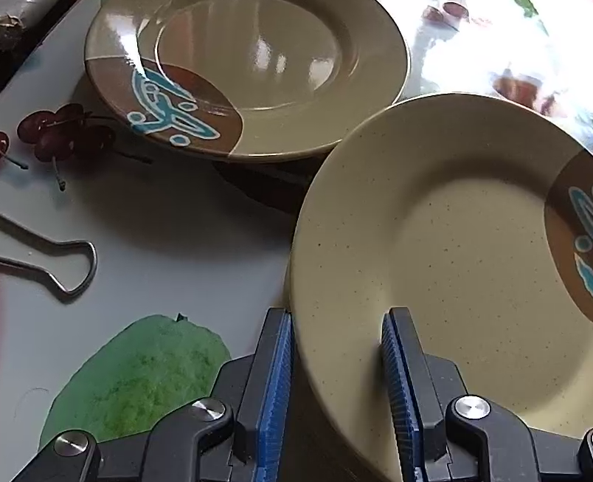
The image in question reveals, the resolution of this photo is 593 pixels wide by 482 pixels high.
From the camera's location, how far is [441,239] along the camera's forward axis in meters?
0.15

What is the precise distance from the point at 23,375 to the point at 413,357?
0.12 metres

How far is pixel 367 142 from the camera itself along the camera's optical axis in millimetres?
143

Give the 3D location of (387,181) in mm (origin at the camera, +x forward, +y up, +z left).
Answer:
(144, 19, -30)

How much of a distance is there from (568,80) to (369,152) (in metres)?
0.19

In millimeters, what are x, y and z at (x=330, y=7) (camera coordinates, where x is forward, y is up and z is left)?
(211, 120, -16)

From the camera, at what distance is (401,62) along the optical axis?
0.19 metres

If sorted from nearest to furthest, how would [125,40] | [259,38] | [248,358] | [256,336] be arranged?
[248,358] < [256,336] < [125,40] < [259,38]

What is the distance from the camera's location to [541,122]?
15.7cm

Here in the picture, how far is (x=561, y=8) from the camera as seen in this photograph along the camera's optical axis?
288 mm

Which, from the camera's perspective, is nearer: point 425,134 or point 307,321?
point 307,321

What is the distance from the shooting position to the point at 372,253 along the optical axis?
0.14 metres

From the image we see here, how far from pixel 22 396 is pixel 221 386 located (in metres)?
0.09

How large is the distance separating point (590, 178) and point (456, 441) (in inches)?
5.38

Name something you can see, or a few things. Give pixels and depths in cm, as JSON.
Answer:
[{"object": "matching plate", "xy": [248, 54], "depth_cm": 19.3}, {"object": "fruit-printed table", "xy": [160, 362], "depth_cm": 13.9}]

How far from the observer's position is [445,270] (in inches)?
5.66

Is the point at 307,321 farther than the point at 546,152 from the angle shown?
No

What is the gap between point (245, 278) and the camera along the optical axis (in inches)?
6.13
